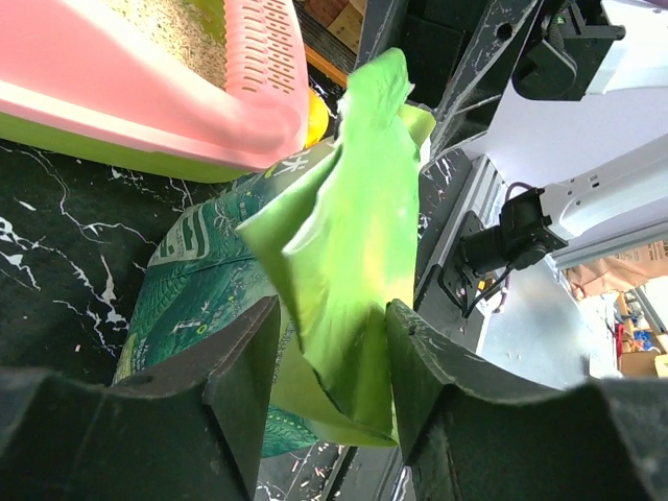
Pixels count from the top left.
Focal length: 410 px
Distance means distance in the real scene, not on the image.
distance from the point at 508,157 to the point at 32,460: 919 millimetres
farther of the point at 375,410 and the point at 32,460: the point at 375,410
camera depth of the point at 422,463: 86 millimetres
